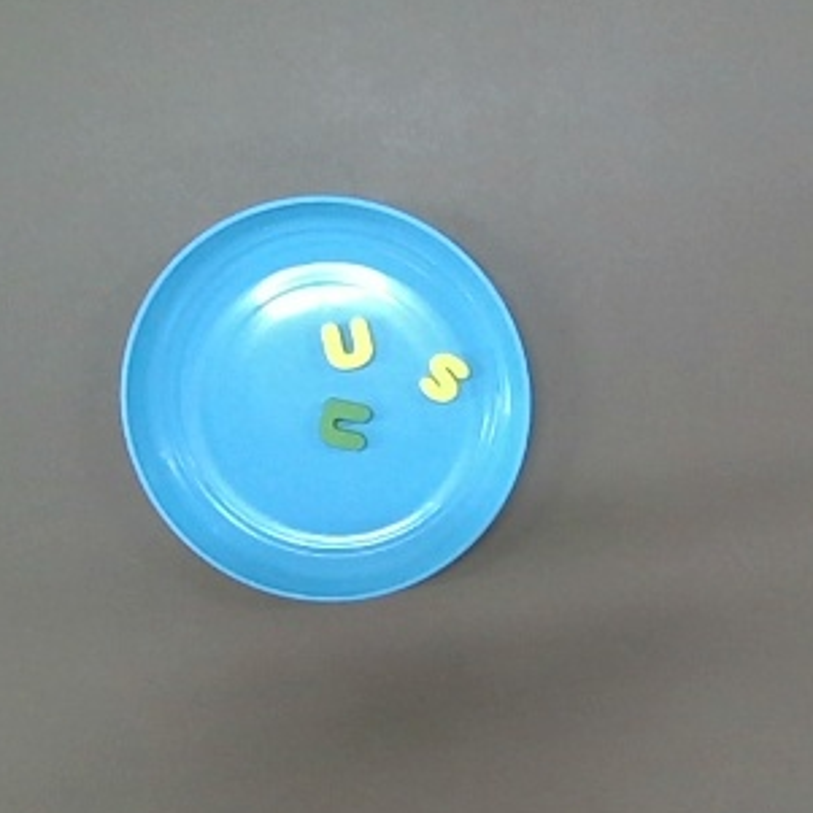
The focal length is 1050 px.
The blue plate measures 20.0 cm across.
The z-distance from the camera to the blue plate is 52.9 cm.
